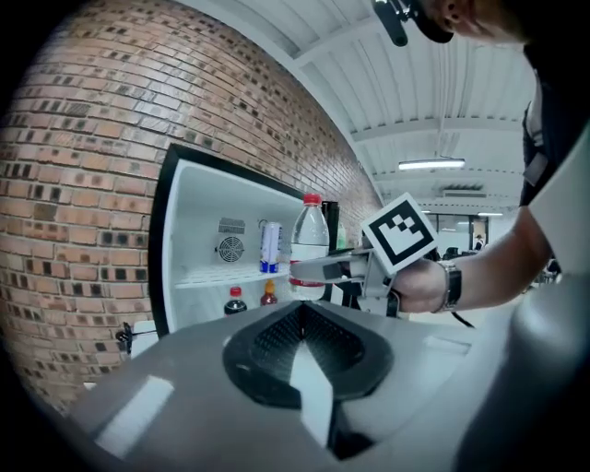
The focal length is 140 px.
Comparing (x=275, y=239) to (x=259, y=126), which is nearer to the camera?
(x=275, y=239)

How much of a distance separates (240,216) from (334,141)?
1.453 metres

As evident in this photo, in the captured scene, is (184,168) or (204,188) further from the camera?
(204,188)

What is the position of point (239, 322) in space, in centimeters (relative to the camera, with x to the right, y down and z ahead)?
(-3.5, 5.3, 7.1)

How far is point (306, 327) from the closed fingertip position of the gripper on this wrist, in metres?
0.025

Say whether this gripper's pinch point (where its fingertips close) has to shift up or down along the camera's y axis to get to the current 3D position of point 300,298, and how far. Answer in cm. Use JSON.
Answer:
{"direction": "down", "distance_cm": 4.4}

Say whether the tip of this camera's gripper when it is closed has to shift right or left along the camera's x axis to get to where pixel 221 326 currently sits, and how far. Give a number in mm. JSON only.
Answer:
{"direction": "left", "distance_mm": 51}

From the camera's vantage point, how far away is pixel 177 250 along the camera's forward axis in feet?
0.999

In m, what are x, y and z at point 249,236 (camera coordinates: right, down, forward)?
(-0.175, 0.009, 0.475)

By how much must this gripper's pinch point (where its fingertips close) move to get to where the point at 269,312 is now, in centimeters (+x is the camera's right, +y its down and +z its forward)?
(-2.8, 0.0, -2.4)

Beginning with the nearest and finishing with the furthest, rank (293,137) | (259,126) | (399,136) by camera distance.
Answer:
(259,126) < (293,137) < (399,136)

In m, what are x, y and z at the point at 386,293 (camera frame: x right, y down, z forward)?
(0.095, 0.064, 0.128)

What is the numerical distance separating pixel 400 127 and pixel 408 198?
2480 millimetres

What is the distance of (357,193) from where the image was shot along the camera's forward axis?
1984mm

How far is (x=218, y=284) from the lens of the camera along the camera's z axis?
246 millimetres

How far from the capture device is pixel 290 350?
0.088 m

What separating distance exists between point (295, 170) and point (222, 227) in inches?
27.20

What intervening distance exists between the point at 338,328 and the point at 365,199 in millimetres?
2726

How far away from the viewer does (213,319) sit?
1.227ft

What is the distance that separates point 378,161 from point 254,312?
11.754 feet

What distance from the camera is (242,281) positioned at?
11.24 inches

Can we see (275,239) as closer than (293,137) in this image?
Yes

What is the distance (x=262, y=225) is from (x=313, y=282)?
0.374m

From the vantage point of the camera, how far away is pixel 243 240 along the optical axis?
45.8cm

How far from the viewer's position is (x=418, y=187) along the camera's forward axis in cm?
318.5

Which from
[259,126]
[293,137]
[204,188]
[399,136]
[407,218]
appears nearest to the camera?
[407,218]

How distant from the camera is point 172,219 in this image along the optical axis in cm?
16.3
